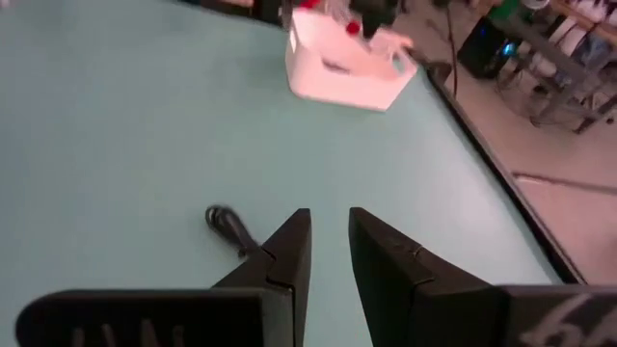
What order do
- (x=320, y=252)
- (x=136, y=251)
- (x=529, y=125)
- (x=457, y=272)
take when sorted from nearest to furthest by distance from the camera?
(x=457, y=272) < (x=136, y=251) < (x=320, y=252) < (x=529, y=125)

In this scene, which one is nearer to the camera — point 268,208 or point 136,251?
point 136,251

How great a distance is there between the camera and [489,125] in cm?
264.1

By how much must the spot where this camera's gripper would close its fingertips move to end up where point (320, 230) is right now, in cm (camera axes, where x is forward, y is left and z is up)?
(21.5, -0.4, -4.3)

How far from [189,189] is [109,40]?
0.290 meters

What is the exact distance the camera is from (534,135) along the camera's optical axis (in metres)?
2.776

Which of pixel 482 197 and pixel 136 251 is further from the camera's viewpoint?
pixel 482 197

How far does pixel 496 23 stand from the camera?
3096 millimetres

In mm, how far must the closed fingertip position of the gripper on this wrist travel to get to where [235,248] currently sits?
194

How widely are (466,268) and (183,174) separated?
12.74 inches

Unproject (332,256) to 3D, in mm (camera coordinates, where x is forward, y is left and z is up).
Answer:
(308, -25, -84)

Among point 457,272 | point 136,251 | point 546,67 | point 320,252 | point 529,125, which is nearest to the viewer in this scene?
point 457,272

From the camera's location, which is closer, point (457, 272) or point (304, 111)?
point (457, 272)

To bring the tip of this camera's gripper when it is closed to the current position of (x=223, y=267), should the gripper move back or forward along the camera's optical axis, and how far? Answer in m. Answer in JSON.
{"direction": "forward", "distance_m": 0.159}

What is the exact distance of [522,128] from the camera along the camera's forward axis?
9.173ft

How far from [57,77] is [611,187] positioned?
352.6 cm

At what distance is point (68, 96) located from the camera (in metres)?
0.347

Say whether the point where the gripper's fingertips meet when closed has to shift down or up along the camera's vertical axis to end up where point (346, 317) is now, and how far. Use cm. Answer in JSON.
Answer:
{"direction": "down", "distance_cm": 10.8}

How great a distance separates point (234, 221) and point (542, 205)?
7.871 ft

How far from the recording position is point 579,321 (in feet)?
0.118

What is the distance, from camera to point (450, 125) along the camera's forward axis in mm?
569

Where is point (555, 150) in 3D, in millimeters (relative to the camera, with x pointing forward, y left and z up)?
(2692, -2167, 177)

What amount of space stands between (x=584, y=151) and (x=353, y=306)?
11.865ft

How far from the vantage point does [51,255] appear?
0.768ft

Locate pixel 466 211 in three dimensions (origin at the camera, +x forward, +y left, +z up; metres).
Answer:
(0.416, -0.213, -0.054)

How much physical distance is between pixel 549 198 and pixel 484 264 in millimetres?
2313

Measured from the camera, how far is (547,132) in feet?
9.561
